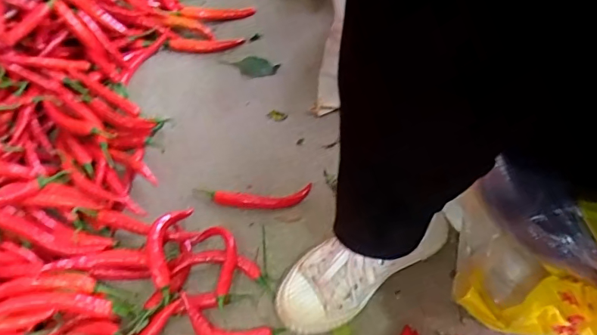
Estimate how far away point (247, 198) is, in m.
0.60
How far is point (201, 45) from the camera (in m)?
0.80
